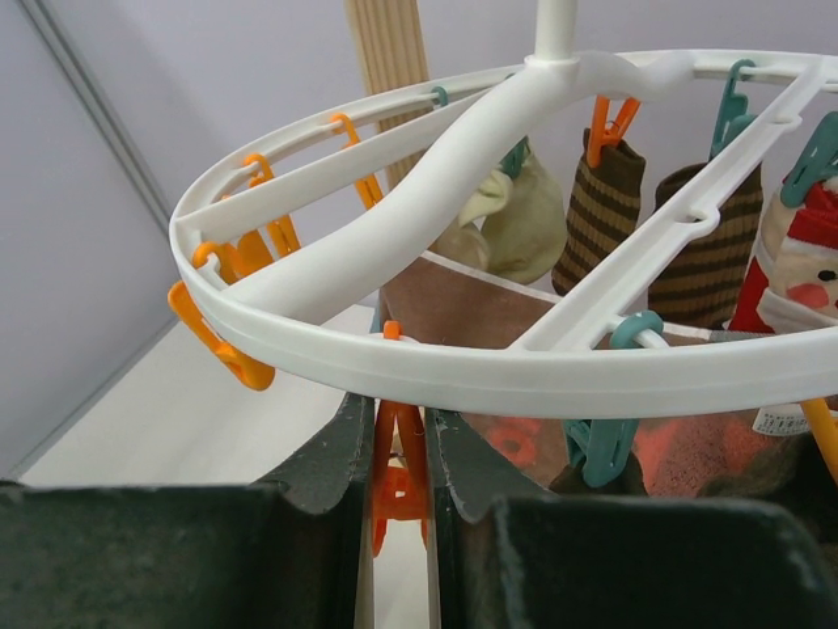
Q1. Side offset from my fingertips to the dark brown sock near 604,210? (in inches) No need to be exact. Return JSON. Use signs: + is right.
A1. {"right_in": 6}

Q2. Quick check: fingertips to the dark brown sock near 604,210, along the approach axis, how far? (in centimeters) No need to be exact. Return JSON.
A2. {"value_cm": 23}

